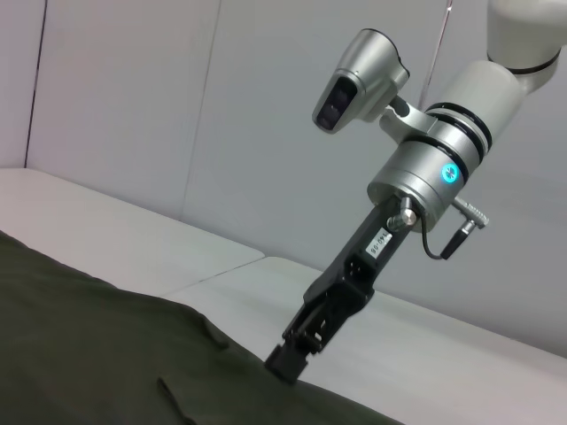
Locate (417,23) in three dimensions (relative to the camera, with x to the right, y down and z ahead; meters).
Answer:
(0.198, -0.272, 0.770)

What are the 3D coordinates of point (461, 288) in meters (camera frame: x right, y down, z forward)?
(0.267, 0.106, 0.791)

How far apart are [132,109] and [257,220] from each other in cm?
31.3

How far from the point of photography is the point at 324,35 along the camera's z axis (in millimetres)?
825

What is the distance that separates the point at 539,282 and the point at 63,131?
86.8 cm

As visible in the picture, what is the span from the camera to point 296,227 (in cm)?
88.1

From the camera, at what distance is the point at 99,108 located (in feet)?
3.313

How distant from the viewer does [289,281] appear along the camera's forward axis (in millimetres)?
786

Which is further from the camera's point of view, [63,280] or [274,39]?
[274,39]

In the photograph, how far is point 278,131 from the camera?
87.4 cm

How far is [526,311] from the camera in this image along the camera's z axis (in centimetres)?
76.1

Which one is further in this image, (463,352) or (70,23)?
(70,23)

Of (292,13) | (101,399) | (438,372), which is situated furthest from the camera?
(292,13)

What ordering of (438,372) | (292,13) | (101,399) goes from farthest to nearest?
1. (292,13)
2. (438,372)
3. (101,399)

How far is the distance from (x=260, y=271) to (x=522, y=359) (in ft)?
1.201

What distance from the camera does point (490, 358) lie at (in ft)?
2.213

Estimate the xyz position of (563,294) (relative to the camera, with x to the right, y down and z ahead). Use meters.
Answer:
(0.388, 0.108, 0.741)

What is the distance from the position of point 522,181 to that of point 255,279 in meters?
0.390

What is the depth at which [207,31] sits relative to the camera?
35.51 inches

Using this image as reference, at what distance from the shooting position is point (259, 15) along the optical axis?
86.3 cm

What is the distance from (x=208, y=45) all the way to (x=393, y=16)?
307 mm

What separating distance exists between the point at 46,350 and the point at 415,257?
21.06 inches

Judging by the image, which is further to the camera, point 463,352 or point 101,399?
point 463,352
